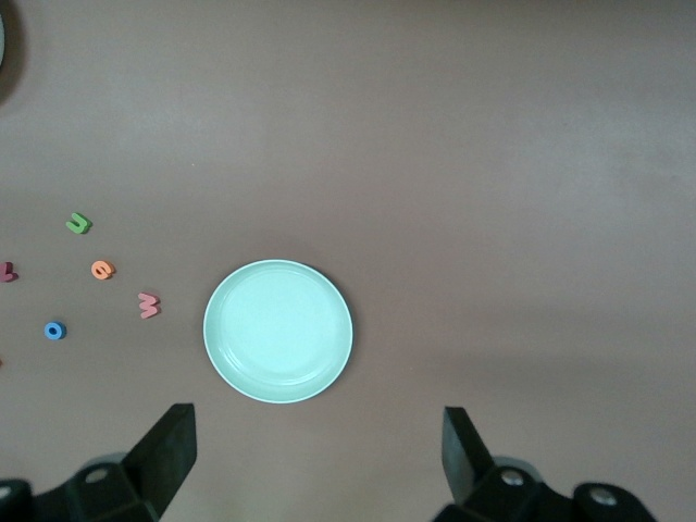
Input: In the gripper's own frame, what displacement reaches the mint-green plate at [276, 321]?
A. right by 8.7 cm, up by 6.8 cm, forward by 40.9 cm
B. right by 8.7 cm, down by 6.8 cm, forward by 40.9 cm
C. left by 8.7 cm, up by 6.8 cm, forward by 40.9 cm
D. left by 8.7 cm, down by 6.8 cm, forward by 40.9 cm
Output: D
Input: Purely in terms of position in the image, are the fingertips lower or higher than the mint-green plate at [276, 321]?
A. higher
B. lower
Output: B
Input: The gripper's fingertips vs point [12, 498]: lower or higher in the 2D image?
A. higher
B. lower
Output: A
